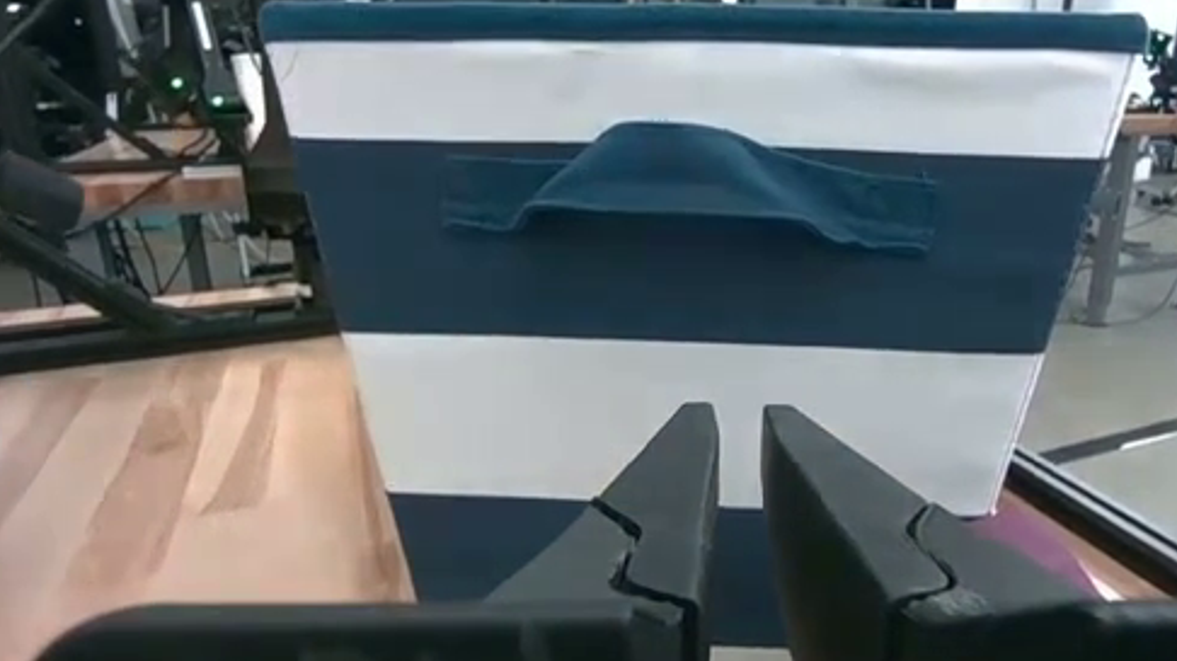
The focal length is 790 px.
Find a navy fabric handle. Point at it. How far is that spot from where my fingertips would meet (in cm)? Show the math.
Where the fingertips would meet: at (758, 452), depth ≈ 10.9 cm
Navy fabric handle: at (662, 170), depth ≈ 21.4 cm
Forward = object depth - fingertip depth = 21.4 - 10.9 = 10.5 cm
Right of the fingertips ≈ -1.6 cm
Down from the fingertips ≈ -5.8 cm
Total distance = sqrt(forward^2 + right^2 + down^2) = sqrt(10.5^2 + (-1.6)^2 + (-5.8)^2) = 12.1 cm
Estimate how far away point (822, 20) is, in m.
0.224
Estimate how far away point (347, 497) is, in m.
0.454
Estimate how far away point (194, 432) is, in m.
0.525
